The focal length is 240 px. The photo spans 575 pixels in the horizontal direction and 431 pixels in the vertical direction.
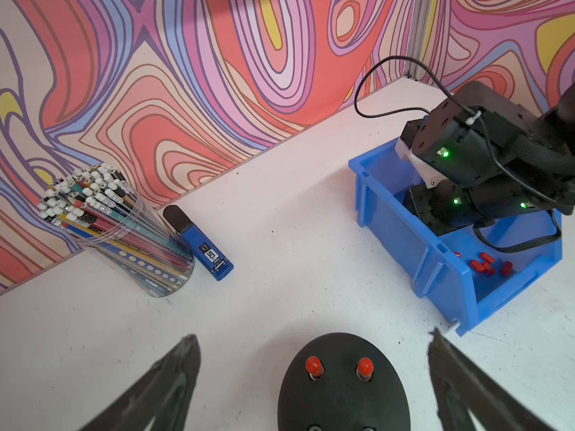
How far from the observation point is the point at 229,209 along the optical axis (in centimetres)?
50.4

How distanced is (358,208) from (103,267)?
0.466 metres

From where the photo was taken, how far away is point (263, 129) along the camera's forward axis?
61.1 centimetres

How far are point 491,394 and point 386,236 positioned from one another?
0.308 m

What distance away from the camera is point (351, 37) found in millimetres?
598

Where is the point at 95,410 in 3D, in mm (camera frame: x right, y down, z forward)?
(-237, 227, 329)

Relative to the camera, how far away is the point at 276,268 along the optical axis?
0.398m

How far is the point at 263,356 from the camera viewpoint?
1.060 ft

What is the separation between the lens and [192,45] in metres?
0.452

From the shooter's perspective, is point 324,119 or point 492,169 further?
point 324,119

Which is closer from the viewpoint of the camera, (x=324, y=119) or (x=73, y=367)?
(x=73, y=367)

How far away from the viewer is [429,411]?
251mm

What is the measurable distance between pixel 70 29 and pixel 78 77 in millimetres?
58

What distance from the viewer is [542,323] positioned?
0.273 metres

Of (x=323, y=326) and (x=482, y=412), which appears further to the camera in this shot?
(x=323, y=326)

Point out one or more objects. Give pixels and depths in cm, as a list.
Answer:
- blue plastic bin [393, 227]: 32.2 cm

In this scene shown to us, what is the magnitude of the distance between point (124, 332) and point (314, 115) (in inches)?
23.62

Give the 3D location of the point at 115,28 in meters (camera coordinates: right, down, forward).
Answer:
(-0.261, -0.270, 0.395)
